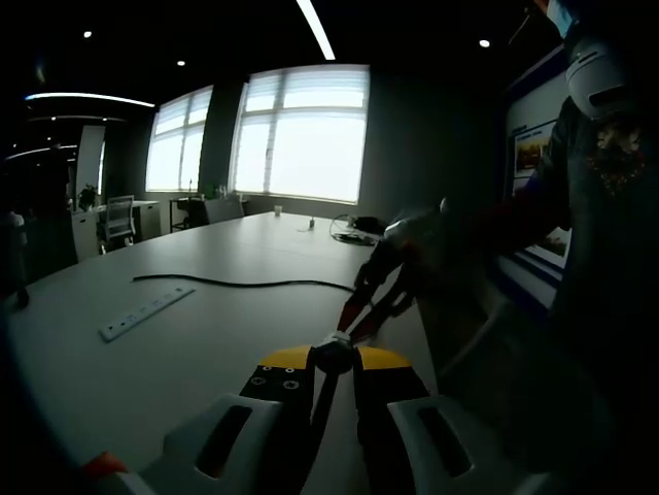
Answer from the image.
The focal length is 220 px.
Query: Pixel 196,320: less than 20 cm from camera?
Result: Nope
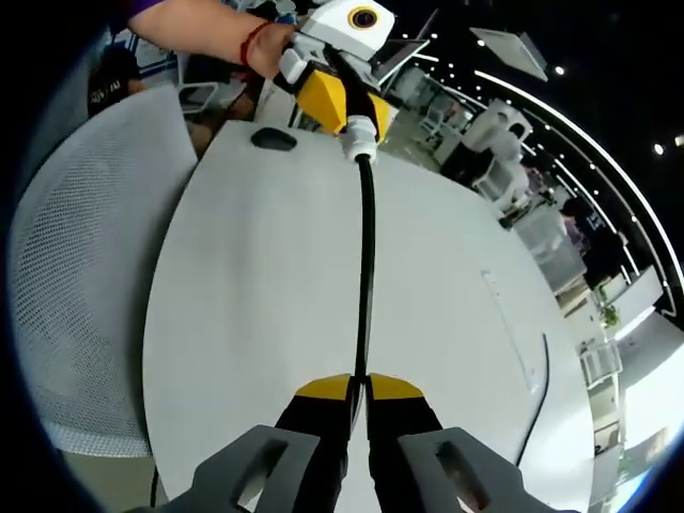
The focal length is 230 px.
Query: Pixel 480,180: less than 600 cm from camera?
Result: Yep
